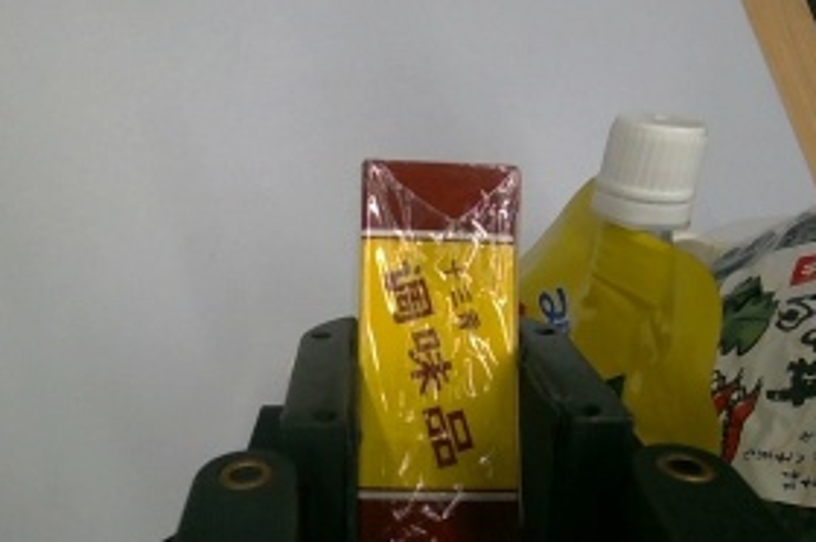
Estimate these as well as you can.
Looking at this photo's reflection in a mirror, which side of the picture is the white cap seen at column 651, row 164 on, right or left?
Left.
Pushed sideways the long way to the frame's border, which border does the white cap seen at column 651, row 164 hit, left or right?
Left.
